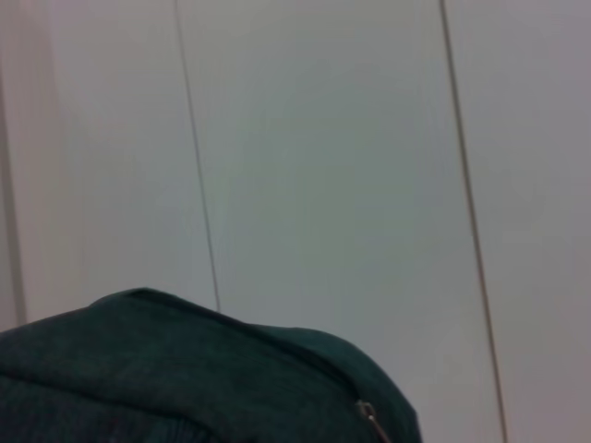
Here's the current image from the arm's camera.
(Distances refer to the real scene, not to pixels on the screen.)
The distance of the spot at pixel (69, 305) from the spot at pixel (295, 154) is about 71 centimetres.
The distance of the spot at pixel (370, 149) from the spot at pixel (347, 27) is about 13 centimetres.
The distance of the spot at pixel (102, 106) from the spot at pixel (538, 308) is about 74 centimetres.
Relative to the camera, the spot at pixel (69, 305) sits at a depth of 112 centimetres.
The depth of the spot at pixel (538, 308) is 47 centimetres.
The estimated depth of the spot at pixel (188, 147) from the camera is 78 centimetres.
